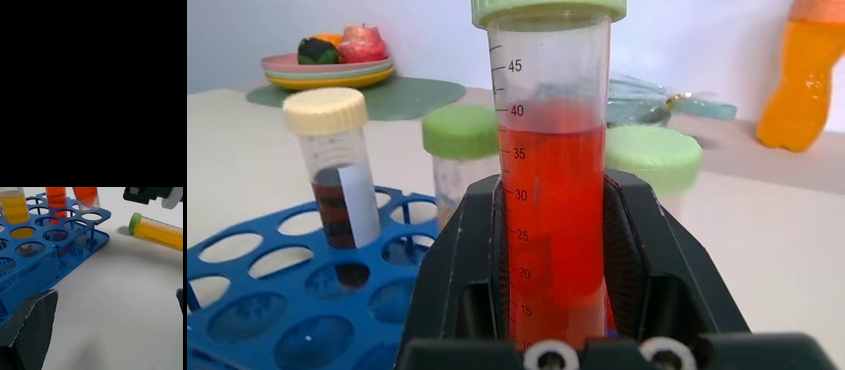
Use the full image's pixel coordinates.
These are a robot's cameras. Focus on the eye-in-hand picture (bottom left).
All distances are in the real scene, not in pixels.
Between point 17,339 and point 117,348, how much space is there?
0.104 metres

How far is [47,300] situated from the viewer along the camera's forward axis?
0.281 ft

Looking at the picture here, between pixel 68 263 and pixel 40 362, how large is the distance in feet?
0.513

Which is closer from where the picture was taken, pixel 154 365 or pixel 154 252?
pixel 154 365

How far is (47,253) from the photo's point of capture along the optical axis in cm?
16.6

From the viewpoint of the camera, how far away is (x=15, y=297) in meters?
0.157

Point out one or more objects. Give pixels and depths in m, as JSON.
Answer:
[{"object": "green cap", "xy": [135, 223], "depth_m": 0.272}]

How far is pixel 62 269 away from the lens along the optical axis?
21.2cm

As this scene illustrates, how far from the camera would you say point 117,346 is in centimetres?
14.4

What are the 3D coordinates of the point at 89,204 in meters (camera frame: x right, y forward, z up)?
(-0.002, 0.221, 0.096)

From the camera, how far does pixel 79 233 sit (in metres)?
0.196

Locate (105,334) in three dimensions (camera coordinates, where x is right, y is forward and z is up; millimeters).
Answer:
(13, 152, -50)

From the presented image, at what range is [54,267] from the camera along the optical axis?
188 mm

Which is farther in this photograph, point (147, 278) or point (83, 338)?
point (147, 278)

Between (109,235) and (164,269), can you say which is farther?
(109,235)

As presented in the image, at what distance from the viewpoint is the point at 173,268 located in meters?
0.228

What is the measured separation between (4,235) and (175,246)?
24.3cm

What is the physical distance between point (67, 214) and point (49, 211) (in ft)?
0.092
